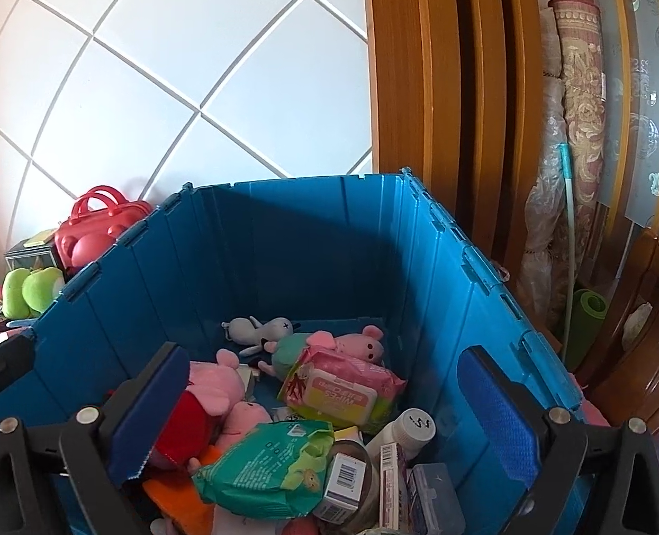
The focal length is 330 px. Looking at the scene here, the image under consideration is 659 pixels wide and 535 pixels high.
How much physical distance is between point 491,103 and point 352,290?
58.0 cm

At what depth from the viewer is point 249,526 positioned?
20.1 cm

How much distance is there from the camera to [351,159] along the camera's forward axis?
33.20 inches

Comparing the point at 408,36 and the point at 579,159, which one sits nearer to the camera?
the point at 408,36

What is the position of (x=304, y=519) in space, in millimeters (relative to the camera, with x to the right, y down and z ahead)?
(-20, 220, 221)

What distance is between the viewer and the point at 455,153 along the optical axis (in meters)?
0.719

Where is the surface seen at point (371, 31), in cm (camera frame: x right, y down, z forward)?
(10.0, -53.7, 59.7)

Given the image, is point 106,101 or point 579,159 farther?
point 579,159

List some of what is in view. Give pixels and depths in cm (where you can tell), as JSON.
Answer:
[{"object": "white bottle", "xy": [406, 432], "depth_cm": 30.1}, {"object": "small clear plastic case", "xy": [435, 501]}, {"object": "grey rabbit-like plush", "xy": [262, 331], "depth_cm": 58.2}, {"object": "white tiled wall", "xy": [152, 54], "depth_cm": 60.8}, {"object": "deep blue plastic folding crate", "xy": [300, 244], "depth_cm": 59.8}]

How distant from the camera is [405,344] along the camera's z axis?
0.468m

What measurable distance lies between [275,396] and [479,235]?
0.695 m

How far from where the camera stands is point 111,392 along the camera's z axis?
0.272m

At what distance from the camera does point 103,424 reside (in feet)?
0.203

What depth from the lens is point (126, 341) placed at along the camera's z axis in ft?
1.043

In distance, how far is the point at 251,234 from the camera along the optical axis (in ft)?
1.946

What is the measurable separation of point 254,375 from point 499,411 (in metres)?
0.497

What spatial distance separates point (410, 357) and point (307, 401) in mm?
155
